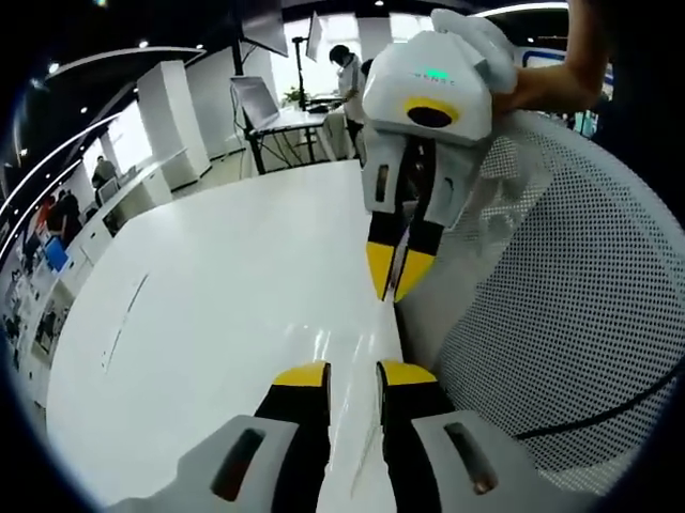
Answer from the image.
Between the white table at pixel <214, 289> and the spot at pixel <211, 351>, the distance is thirteen centimetres.
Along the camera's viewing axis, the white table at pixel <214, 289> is thirty-six centimetres out.
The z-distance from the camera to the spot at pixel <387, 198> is sixteen centimetres.
